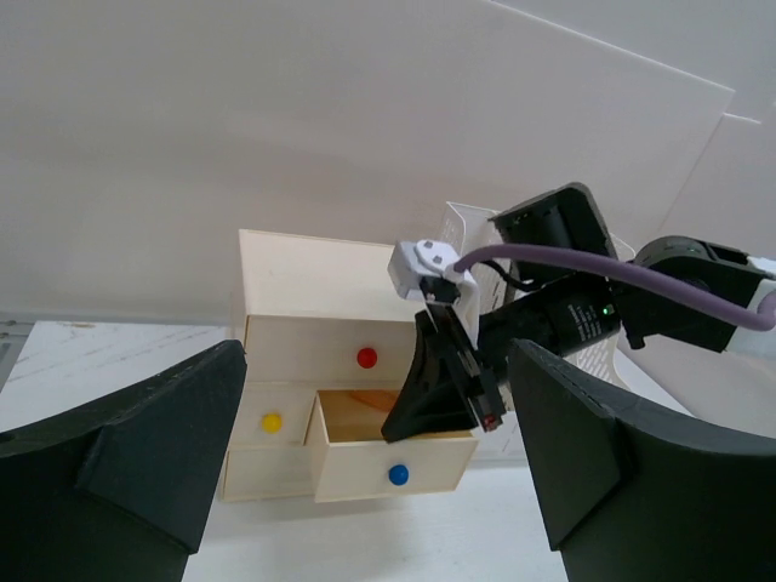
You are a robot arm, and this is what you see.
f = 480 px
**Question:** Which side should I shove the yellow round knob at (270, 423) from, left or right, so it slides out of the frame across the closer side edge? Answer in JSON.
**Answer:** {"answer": "right"}

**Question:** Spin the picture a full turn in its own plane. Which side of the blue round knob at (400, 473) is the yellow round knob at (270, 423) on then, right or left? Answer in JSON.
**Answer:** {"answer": "left"}

